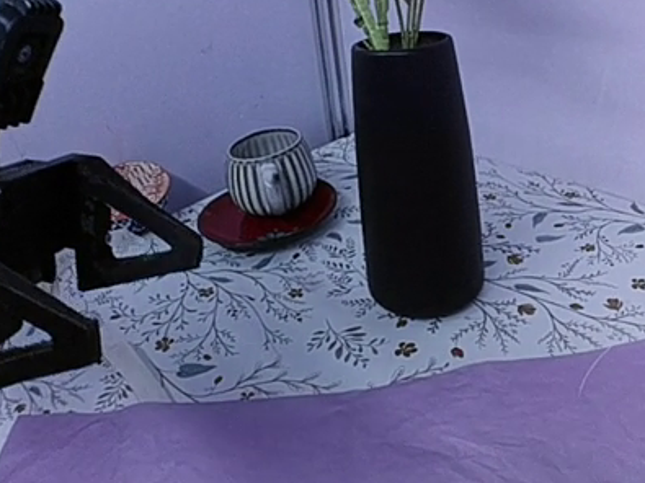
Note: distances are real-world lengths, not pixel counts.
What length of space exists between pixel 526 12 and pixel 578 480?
483 millimetres

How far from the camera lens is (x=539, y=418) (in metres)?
0.326

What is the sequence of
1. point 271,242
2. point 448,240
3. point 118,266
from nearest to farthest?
point 118,266 < point 448,240 < point 271,242

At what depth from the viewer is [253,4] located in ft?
2.393

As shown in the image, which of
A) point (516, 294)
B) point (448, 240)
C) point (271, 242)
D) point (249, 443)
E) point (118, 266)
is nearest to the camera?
point (118, 266)

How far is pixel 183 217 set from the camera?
0.671 metres

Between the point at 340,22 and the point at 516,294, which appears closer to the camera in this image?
the point at 516,294

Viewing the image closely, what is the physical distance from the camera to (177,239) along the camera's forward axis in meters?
0.249

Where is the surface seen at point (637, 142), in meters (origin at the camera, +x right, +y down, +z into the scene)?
(0.326, -0.104, 0.507)

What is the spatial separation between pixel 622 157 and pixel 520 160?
14.1 centimetres

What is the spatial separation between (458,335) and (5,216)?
326 millimetres

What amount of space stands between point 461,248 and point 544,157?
0.279 meters

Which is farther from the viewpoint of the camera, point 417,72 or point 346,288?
point 346,288

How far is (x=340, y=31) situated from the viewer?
2.597 ft

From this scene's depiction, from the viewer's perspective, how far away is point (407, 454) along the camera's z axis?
32.7 centimetres

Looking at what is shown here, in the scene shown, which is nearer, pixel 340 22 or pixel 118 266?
pixel 118 266

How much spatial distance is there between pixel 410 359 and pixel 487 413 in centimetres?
8.1

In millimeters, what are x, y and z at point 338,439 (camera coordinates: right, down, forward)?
(9, 129, 348)

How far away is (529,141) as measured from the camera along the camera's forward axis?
2.046ft

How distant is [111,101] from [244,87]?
0.196m

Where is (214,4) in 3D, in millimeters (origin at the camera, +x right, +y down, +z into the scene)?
(-152, -317, 696)

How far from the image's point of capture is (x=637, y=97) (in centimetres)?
48.7

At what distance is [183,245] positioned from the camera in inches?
9.80
